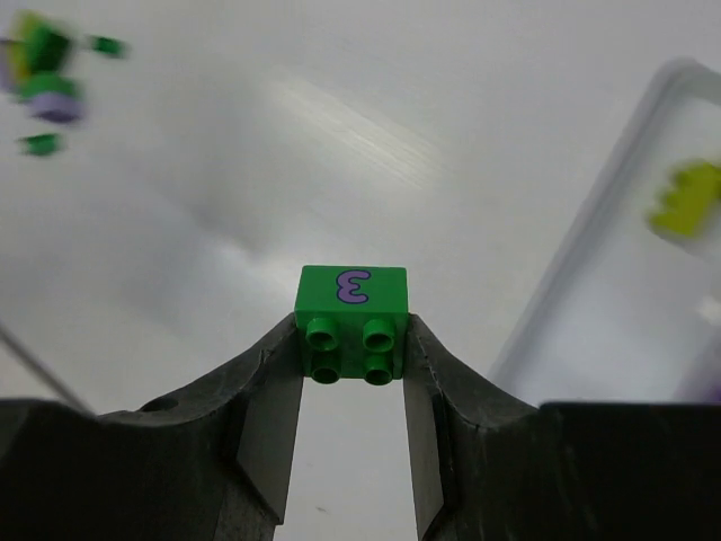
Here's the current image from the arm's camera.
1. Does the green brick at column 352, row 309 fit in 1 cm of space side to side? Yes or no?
No
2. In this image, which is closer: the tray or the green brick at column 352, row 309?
green brick
